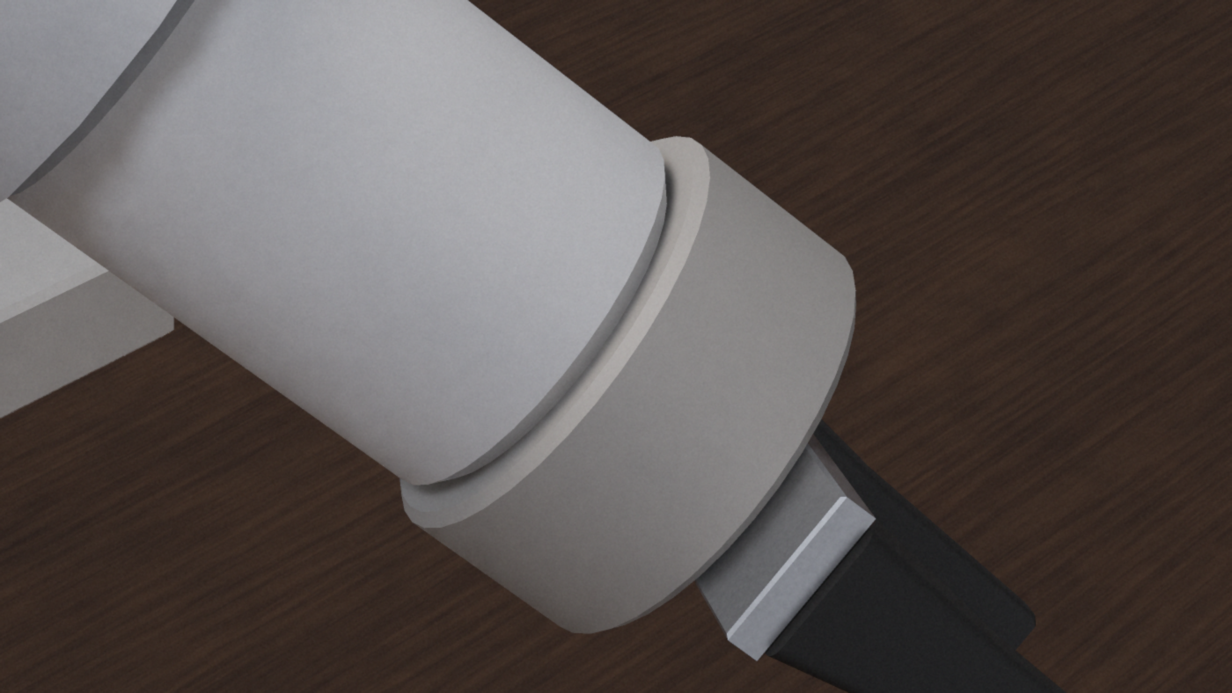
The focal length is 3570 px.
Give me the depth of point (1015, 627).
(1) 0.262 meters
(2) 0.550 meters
(2) 0.550 meters
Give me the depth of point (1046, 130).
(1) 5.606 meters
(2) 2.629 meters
(2) 2.629 meters
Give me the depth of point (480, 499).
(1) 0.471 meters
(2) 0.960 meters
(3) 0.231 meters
(1) 0.471 meters
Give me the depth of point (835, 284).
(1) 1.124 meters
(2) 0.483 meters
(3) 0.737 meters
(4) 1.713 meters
(2) 0.483 meters
